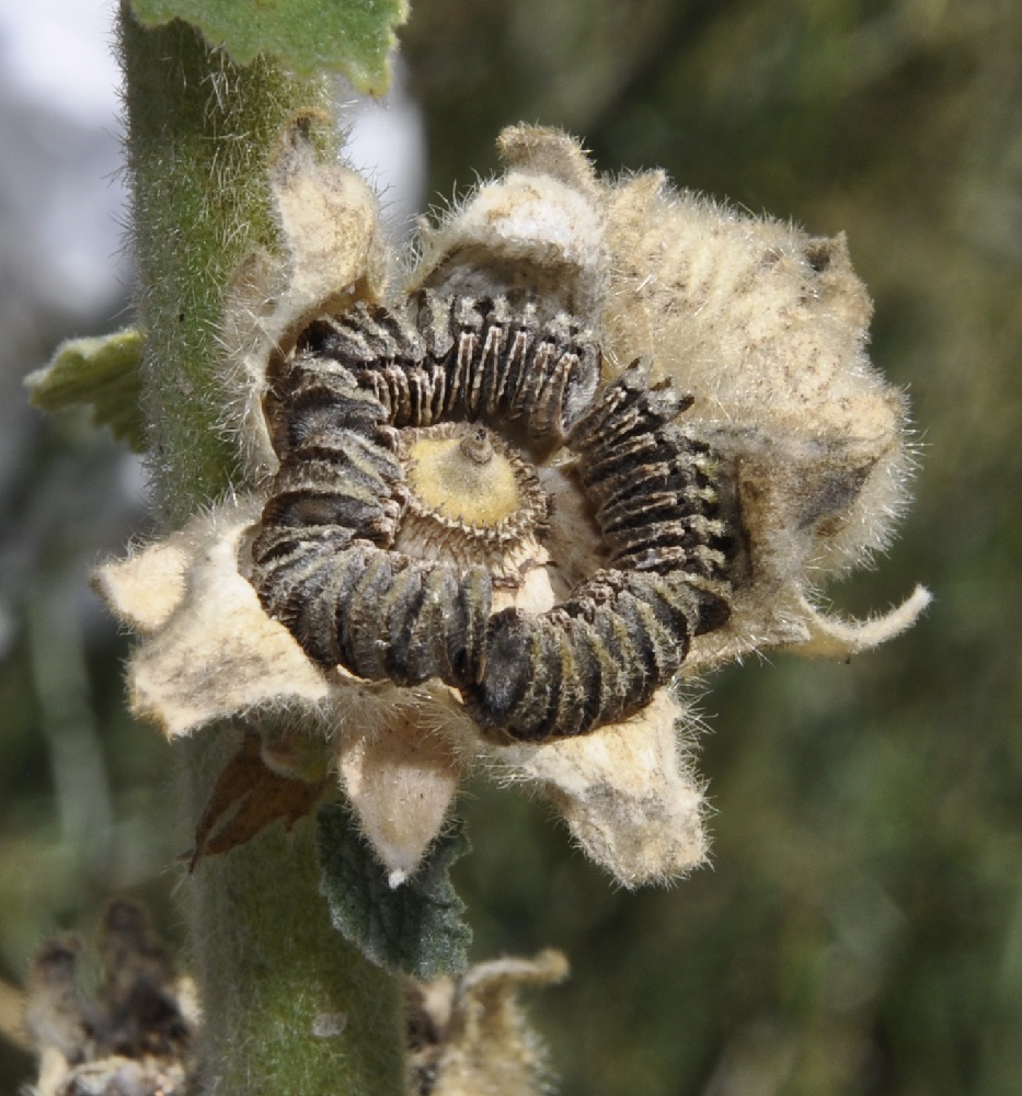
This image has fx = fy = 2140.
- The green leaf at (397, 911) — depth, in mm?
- Approximately 74 mm
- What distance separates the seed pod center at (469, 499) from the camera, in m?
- Approximately 0.079 m
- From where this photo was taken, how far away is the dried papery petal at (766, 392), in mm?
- Approximately 80 mm
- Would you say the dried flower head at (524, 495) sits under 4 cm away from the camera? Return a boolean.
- False
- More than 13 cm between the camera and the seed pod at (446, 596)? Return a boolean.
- False
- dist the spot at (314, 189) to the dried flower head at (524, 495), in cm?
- Approximately 1.5 cm
